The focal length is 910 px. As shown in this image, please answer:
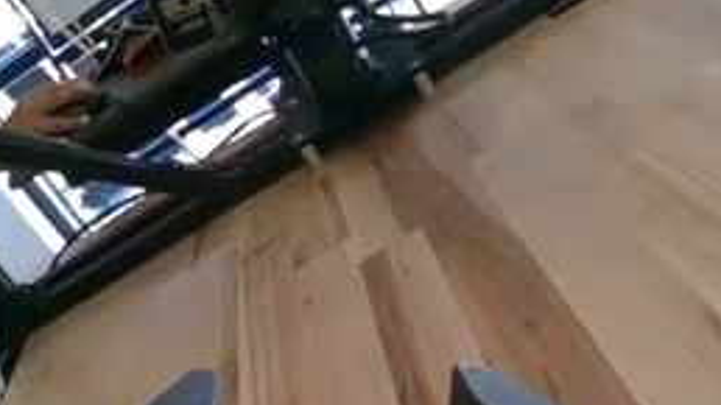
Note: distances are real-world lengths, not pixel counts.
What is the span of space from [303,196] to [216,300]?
0.390 ft

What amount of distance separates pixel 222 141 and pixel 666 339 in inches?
22.16

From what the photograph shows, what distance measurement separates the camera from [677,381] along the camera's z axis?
0.34 metres

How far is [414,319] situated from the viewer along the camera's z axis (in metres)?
0.47

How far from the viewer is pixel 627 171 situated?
486mm

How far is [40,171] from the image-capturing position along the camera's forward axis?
2.446ft

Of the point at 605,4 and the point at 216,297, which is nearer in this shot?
the point at 216,297

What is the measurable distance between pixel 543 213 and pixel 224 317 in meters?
0.22

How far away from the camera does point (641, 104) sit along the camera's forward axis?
1.764ft

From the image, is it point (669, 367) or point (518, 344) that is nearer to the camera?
point (669, 367)

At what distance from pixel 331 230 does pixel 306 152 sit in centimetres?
14.0

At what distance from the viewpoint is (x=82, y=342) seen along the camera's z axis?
27.53 inches

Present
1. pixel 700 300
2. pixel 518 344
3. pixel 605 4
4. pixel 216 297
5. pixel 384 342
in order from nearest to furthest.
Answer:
1. pixel 700 300
2. pixel 518 344
3. pixel 384 342
4. pixel 216 297
5. pixel 605 4

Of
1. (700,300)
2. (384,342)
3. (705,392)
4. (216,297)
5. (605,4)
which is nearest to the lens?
(705,392)

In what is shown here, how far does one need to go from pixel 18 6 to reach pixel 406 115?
2.82 meters

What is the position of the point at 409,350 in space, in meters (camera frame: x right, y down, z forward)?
(0.023, 0.073, 0.453)

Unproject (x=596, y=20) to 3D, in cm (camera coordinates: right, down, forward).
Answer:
(16.5, -12.8, 67.8)

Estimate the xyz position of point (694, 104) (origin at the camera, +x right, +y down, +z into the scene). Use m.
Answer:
(0.173, -0.051, 0.505)

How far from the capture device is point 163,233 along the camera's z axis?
77.6 cm

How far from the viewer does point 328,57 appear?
0.73 metres

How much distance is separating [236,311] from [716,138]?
0.992 ft

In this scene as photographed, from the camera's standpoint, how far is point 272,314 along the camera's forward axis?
0.56m

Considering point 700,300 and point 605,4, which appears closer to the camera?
point 700,300
